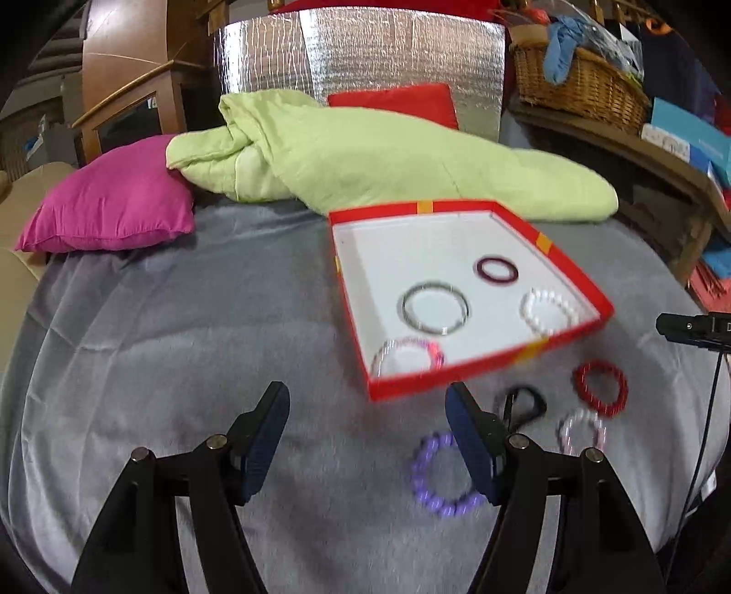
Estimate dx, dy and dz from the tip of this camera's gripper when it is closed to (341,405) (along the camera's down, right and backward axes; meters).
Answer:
(0.031, -0.017, -0.062)

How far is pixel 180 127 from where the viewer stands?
1.776ft

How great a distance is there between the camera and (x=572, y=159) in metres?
0.78

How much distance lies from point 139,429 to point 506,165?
597mm

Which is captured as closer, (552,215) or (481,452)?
(481,452)

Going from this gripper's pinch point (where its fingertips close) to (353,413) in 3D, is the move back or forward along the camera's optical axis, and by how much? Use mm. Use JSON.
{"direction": "forward", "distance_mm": 57}

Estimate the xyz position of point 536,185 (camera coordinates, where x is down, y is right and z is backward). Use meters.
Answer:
(-0.220, 0.295, -0.381)

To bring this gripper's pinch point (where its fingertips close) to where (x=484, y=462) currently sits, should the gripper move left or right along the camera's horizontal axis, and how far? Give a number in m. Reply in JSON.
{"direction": "right", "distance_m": 0.036}

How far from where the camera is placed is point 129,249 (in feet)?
1.19

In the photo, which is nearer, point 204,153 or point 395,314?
point 395,314

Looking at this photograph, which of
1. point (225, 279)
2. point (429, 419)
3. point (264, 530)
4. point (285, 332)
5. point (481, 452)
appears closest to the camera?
point (481, 452)

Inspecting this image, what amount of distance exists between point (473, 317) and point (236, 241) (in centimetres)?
36.4

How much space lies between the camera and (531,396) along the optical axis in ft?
0.60

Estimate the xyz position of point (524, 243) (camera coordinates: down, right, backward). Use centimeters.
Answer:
(-9.7, 22.2, -33.8)

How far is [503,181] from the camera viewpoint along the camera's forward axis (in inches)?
15.15

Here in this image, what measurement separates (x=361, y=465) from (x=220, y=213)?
0.44 metres

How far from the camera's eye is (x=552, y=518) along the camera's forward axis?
11.4cm

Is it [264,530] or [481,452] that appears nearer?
[481,452]

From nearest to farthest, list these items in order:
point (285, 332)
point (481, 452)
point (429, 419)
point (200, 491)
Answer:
point (200, 491) < point (481, 452) < point (429, 419) < point (285, 332)

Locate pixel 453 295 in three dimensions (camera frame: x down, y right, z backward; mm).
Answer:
(-17, 87, -266)

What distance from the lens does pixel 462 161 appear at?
375 mm

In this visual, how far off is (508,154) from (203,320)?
531mm

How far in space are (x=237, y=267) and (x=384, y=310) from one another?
0.684 feet

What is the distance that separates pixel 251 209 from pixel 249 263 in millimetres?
134

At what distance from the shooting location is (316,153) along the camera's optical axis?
337 millimetres

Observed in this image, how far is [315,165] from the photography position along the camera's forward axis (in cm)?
34.3

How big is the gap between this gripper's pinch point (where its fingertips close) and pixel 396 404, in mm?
71
